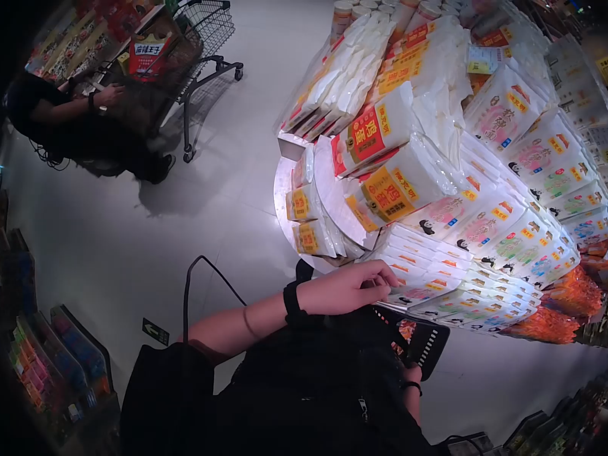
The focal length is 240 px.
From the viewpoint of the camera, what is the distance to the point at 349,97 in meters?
0.500

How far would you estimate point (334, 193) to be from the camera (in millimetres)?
611

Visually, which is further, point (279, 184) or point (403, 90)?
point (279, 184)

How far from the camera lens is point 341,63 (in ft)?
1.702

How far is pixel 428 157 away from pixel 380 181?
129 millimetres

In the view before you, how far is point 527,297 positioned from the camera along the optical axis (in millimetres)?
548

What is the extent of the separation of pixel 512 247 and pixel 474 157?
0.330m

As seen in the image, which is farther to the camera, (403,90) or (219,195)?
(219,195)

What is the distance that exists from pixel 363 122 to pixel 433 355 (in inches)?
55.59

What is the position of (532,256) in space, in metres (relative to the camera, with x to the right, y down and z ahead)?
(0.756, 0.095, 0.496)

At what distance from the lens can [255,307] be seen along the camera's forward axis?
0.353 metres

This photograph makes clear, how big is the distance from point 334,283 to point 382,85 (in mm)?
537

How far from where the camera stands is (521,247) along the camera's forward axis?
463 millimetres

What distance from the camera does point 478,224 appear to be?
0.472m

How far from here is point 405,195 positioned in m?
0.424

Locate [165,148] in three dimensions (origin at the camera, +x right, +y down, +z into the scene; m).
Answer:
(-1.060, -0.585, 1.462)

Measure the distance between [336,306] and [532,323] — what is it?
3.246 feet

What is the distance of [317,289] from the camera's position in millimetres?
340

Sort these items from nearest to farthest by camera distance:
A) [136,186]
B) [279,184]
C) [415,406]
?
[415,406] < [279,184] < [136,186]

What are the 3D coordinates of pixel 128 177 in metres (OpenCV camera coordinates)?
(-1.375, -0.384, 1.407)

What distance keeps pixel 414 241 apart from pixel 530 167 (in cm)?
37.3

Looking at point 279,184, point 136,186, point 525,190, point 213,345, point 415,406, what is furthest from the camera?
point 136,186

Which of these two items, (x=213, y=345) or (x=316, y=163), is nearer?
(x=213, y=345)
